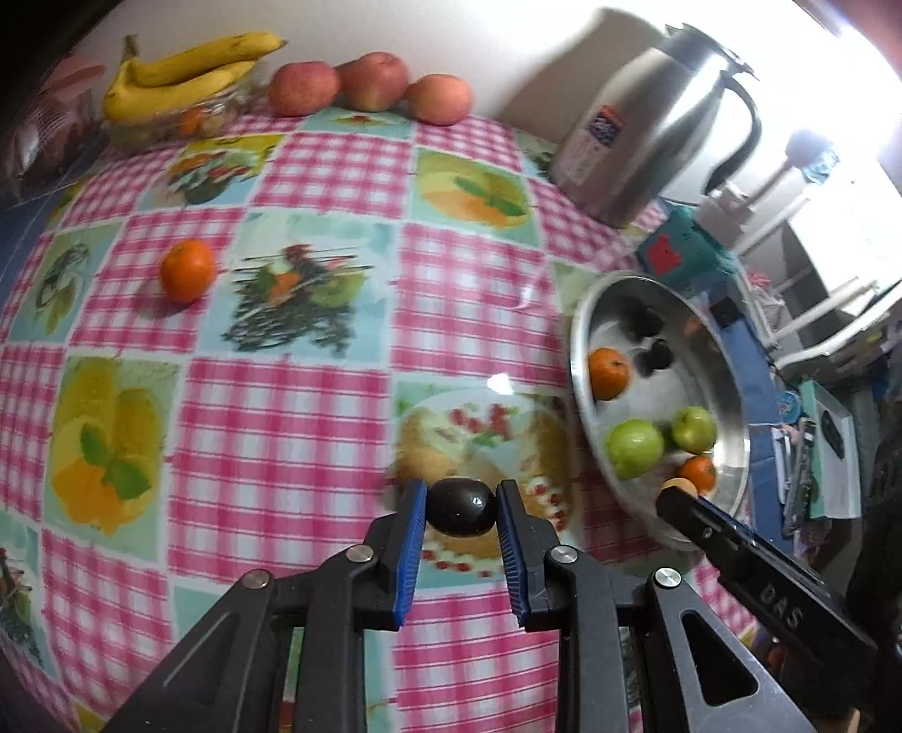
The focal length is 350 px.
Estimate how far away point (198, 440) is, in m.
0.148
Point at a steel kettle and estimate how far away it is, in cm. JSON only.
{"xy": [648, 130], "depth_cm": 21.9}
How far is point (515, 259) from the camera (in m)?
0.259
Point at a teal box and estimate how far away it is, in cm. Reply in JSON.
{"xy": [684, 248], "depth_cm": 26.6}
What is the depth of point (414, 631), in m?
0.151
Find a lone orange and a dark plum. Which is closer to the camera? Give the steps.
Lone orange: pixel (188, 269), depth ≈ 14.6 cm
Dark plum: pixel (460, 506), depth ≈ 11.0 cm
Comparison: 11.0 < 14.6
Answer: dark plum
